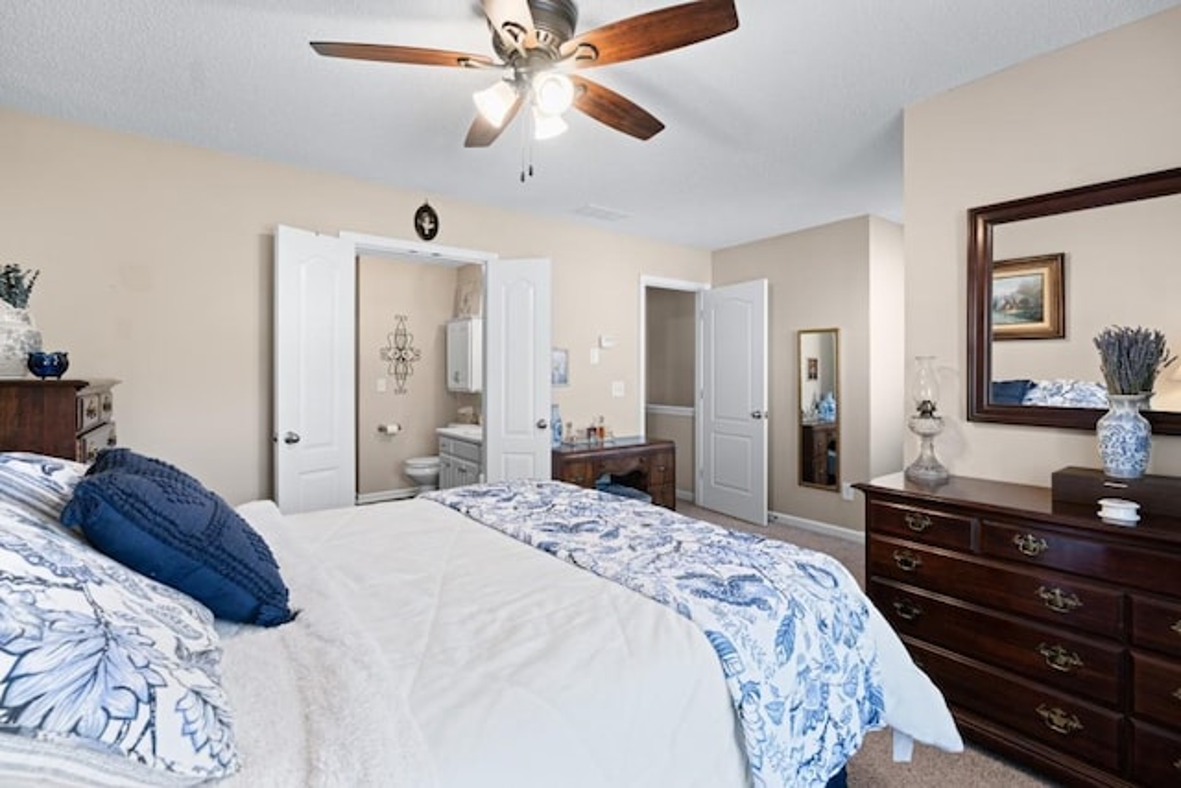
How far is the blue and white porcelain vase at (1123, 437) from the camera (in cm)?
186.0
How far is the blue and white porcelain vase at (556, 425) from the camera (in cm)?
436.7
